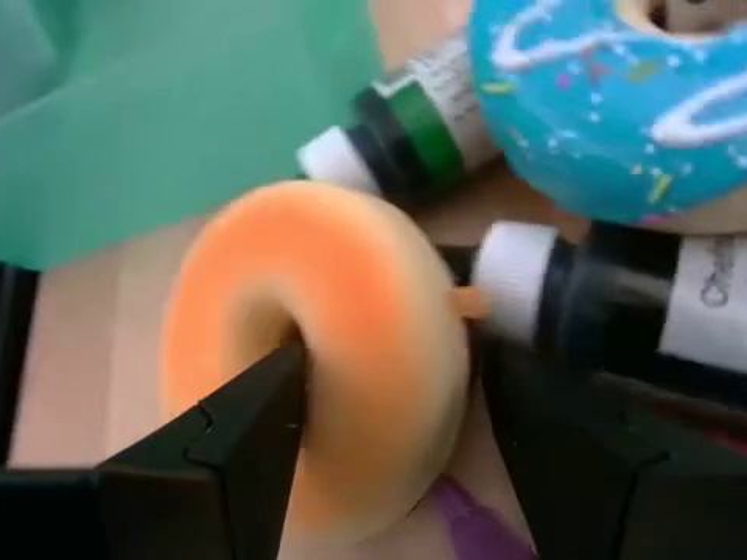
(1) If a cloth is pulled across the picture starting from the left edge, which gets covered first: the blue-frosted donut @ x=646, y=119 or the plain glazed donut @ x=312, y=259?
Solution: The plain glazed donut
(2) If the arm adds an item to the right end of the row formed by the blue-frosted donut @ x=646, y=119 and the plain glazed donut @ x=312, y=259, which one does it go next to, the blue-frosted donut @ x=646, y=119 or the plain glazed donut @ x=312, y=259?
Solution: The blue-frosted donut
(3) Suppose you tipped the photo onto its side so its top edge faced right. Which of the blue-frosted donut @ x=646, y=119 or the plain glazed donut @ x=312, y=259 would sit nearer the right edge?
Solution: The blue-frosted donut
